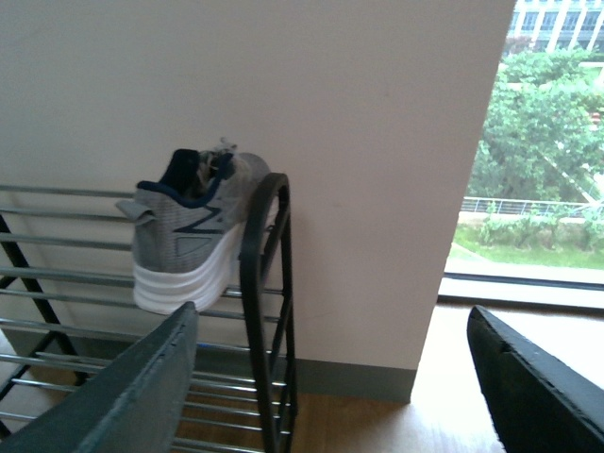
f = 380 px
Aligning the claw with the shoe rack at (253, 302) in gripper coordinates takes 2 in left and 6 in down.
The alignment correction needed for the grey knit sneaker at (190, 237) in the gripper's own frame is 4 in left and 4 in down.
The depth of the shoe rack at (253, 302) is 13 in.
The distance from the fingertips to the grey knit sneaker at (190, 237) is 10 in.
